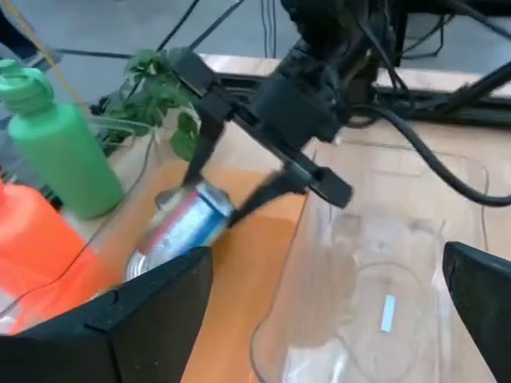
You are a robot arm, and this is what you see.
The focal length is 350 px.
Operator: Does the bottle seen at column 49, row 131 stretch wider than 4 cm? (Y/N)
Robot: Y.
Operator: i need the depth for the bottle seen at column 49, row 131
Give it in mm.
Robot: 354 mm.
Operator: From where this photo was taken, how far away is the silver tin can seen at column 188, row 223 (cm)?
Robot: 28.2 cm.
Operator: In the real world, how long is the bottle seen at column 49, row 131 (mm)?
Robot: 197 mm.
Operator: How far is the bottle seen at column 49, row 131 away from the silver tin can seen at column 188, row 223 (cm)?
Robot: 20.3 cm.
